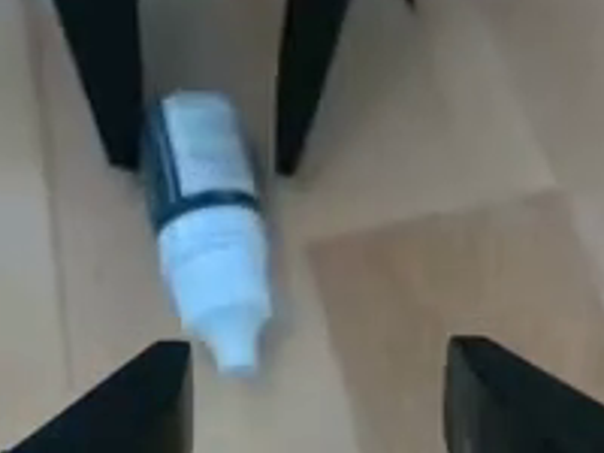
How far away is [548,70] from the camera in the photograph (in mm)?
190

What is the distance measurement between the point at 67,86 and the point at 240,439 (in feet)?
0.26

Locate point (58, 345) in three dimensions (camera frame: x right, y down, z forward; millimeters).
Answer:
(-41, 20, 163)

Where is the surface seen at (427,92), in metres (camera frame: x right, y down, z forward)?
(0.023, -0.026, 0.188)

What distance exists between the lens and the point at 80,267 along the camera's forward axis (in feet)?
0.56

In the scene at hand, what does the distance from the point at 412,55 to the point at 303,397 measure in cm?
7.2

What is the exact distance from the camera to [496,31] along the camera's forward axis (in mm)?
194

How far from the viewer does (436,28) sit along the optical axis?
195 mm

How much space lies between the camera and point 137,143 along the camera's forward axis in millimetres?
169

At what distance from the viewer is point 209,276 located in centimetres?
15.1

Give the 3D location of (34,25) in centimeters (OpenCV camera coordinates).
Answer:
(-5.5, -4.1, 19.7)

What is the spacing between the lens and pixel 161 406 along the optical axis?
0.281 ft

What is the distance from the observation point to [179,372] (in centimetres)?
9.5

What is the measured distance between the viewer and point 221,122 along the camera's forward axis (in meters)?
0.17
